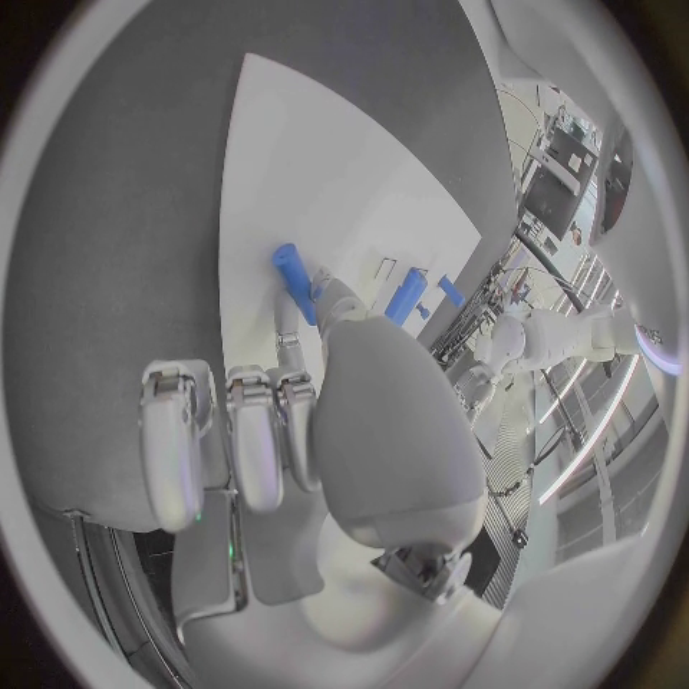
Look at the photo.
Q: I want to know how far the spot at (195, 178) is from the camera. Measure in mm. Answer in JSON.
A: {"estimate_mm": 60}
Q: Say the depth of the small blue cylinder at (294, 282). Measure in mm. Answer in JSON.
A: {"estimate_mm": 110}
